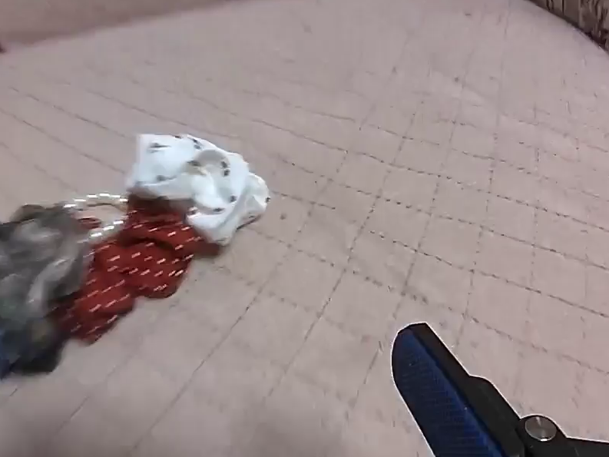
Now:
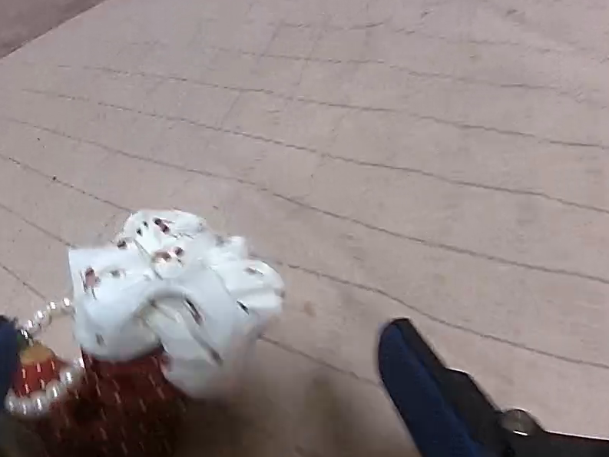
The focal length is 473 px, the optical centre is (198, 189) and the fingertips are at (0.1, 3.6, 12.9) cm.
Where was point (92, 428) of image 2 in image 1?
[122, 245]
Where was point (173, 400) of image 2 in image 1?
[192, 237]
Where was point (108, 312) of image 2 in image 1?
[169, 163]
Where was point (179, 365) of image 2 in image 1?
[202, 212]
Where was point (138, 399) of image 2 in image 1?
[168, 232]
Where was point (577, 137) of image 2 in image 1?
[486, 154]
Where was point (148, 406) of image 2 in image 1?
[173, 238]
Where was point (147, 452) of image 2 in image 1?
[162, 274]
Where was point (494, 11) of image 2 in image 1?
[445, 77]
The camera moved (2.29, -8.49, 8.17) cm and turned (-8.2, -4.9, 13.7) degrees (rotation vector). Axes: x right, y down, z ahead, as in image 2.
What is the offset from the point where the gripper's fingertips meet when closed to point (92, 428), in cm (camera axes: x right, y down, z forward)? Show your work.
In image 1: (122, 245)
Lens distortion: too large to triangulate
Depth by eye ≈ 15.4 cm
Right of the camera ≈ -3.9 cm
Down from the camera ≈ 8.7 cm
From the fingertips = (right, down, depth) - fingertips = (-3.9, 8.7, 15.4) - (0.1, 3.6, 12.9) = (-4.0, 5.1, 2.5) cm
Would the fingertips close on that exact spot? no
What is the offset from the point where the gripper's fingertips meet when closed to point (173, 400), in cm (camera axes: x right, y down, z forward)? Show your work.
In image 1: (192, 237)
Lens distortion: significant, but it mostly cancels in the depth
With the camera's turn undone = (192, 237) rotated by (8.2, 4.9, -13.7) degrees = (236, 165)
Shift in y = 165 - 400 = -235 px
Pixels from centre = 165 - 189 = -24 px
Depth = (focal length × move down - pixels from centre × move ahead) / shift = (473 × (-8.49) - (-24) × 8.17) / (-235) = (-4015.77 - (-196.08)) / (-235) = -3819.69 / (-235) = 16.3 cm
Right of the camera ≈ -0.9 cm
Down from the camera ≈ 7.8 cm
From the fingertips = (right, down, depth) - fingertips = (-0.9, 7.8, 16.3) - (0.1, 3.6, 12.9) = (-1.0, 4.2, 3.4) cm
Would the fingertips close on that exact spot? no
